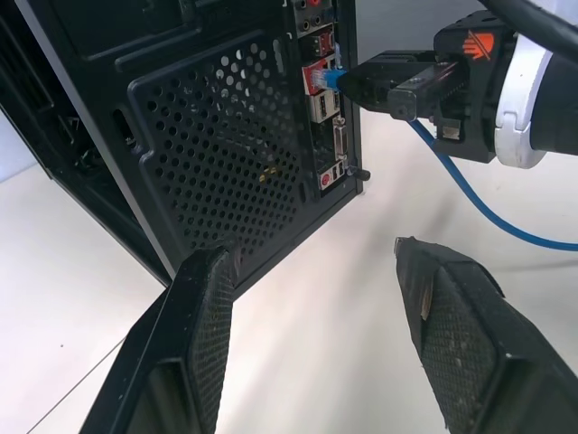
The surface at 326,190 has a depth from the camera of 30.1 cm.
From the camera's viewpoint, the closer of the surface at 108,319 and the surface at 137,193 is the surface at 137,193.
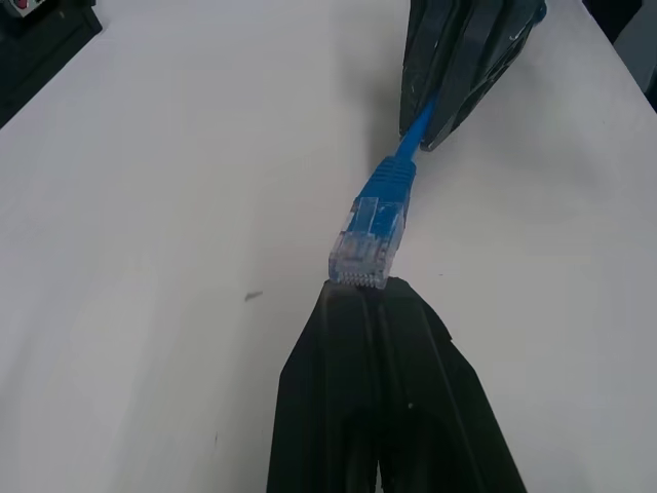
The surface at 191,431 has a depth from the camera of 12.3 cm.
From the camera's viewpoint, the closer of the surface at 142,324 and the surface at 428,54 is the surface at 428,54.
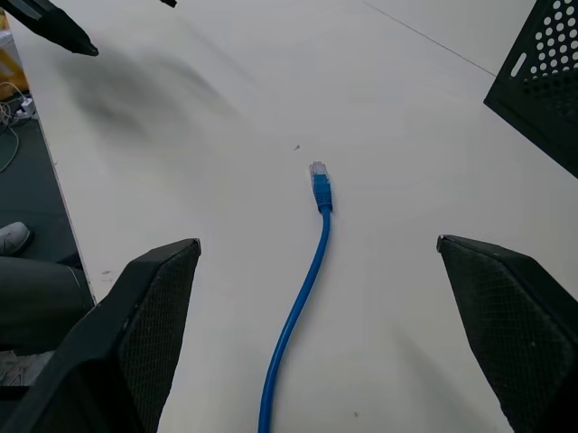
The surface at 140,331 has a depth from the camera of 6.3 cm.
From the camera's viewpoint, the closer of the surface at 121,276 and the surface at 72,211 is the surface at 121,276.
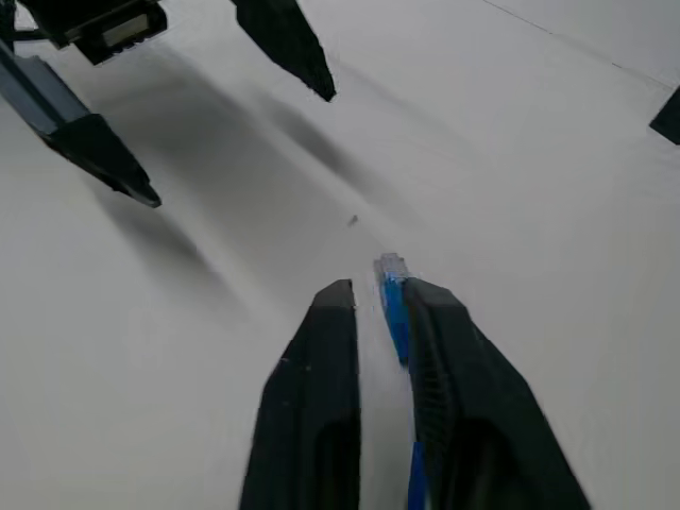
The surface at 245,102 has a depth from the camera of 23.4 cm.
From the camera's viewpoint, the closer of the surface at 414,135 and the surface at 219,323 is the surface at 219,323.
